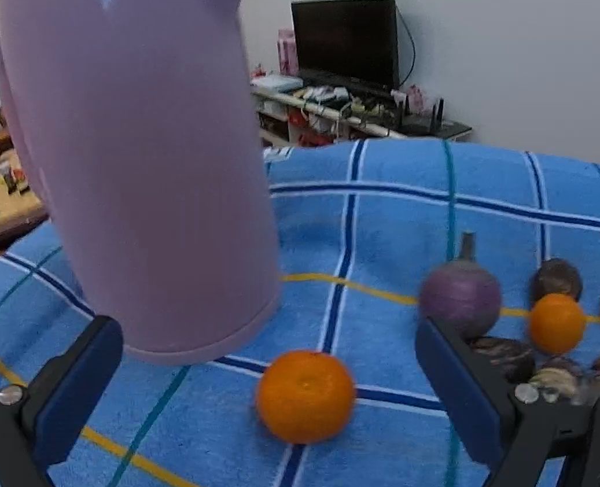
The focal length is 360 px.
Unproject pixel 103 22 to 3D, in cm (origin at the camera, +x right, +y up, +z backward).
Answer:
(-6.9, 7.9, -9.4)

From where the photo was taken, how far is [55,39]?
0.299 ft

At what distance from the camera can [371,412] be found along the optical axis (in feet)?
0.538

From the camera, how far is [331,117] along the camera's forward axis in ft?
5.159

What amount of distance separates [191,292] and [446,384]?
0.127 metres

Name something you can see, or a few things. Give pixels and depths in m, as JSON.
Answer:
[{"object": "round purple fruit", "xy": [459, 296], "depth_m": 0.175}, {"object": "tall lilac pitcher", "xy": [137, 146], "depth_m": 0.125}]

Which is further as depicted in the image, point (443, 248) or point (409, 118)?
point (409, 118)

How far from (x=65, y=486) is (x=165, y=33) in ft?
0.715

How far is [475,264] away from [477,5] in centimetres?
143.4

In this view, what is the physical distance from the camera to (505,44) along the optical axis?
1.049 metres

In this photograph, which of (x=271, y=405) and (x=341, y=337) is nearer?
(x=271, y=405)

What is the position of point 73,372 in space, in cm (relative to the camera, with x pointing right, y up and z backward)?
(-5.6, -3.4, -7.2)

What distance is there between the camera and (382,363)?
0.186 m

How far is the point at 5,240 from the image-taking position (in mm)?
955

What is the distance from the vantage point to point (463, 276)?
7.06 inches

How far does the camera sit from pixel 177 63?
11.8 cm

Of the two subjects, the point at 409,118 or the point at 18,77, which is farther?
the point at 409,118
